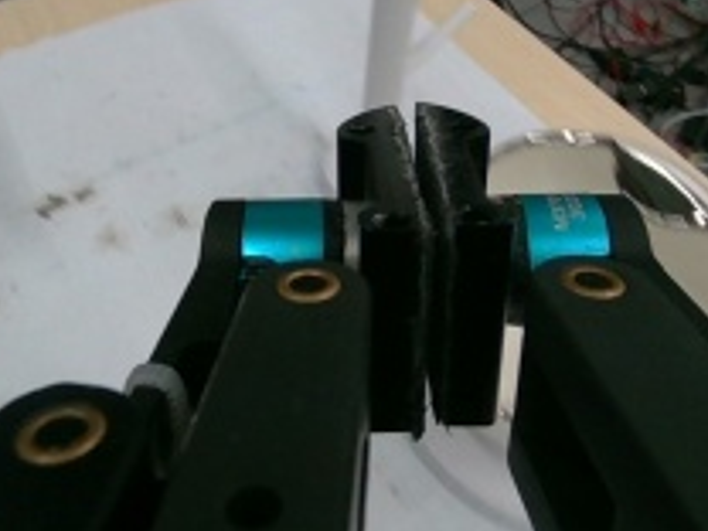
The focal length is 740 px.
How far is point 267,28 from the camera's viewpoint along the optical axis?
499mm

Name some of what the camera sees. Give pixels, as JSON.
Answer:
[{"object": "bowl", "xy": [631, 188]}]

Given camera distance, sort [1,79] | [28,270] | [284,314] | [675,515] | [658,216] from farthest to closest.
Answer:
[1,79]
[28,270]
[658,216]
[284,314]
[675,515]

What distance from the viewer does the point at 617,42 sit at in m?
1.526

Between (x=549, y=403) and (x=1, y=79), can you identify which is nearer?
(x=549, y=403)

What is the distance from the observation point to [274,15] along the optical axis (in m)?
0.510

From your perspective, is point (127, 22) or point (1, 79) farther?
point (127, 22)

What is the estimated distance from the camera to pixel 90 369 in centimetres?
35.1

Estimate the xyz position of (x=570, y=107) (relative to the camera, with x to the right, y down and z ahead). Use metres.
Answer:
(0.144, -0.106, 0.488)

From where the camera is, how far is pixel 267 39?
1.617 feet

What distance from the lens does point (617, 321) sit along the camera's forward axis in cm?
7.0

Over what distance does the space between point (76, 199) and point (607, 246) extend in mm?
368

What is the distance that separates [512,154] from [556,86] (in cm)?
22.1

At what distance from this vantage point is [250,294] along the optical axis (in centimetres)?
7.5

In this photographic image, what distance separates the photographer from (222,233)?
0.096m

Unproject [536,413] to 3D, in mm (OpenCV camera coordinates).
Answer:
(19, 16, 81)

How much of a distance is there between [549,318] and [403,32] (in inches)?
11.04

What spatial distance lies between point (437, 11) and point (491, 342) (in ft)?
1.619
